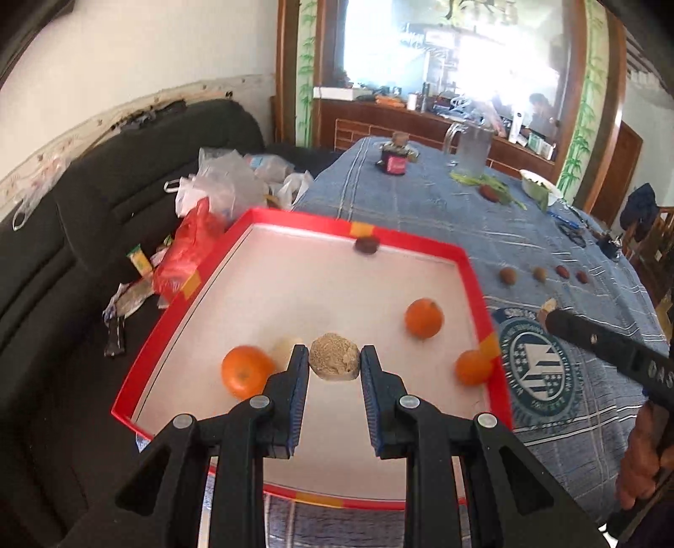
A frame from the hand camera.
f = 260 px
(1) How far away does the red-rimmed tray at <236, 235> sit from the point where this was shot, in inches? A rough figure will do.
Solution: It's 11 in away.
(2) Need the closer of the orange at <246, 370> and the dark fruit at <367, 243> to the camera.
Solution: The orange is closer.
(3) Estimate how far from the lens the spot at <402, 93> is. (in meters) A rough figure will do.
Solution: 1.02 m.
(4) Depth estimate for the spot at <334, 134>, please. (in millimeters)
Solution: Depth: 1193 mm.
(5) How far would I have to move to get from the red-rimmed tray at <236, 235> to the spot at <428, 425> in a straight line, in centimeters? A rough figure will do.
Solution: roughly 26 cm
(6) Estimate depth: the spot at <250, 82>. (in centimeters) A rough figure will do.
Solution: It's roughly 116 cm from the lens.
